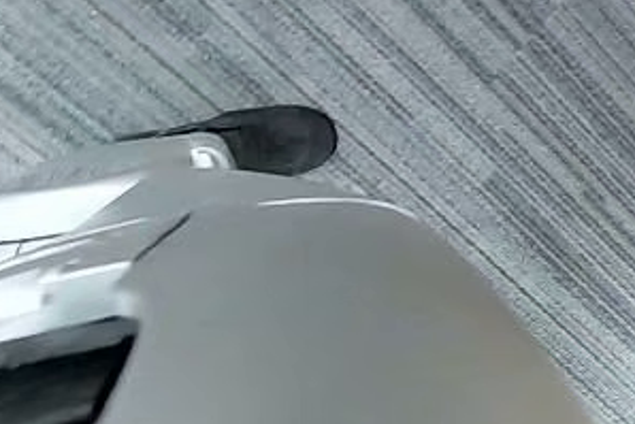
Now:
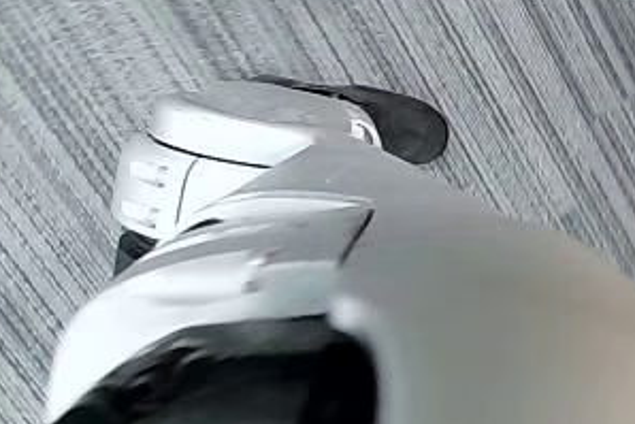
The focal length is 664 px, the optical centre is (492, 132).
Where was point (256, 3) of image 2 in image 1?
[94, 65]
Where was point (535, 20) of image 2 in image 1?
out of view
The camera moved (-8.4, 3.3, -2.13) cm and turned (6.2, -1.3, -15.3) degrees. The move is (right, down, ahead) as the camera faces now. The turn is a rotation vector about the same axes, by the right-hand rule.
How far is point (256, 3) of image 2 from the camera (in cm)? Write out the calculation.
Match in image 1: (94, 65)
Lens distortion: small
With the camera's turn undone = (94, 65) rotated by (-6.2, 1.3, 15.3) degrees = (141, 39)
Shift in x = 141 − 256 = -115 px
Pixels from centre = 141 − 492 = -351 px
Depth = (focal length × move right − pixels from centre × move ahead) ÷ shift = (664 × (-8.4) − (-351) × (-2.13)) ÷ (-115) = (-5577.6 − 747.63) ÷ (-115) = -6325.23 ÷ (-115) = 55.0 cm
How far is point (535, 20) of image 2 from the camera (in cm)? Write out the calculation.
Match in image 1: out of view, so can't triangulate
Estimated depth ≈ 64.8 cm
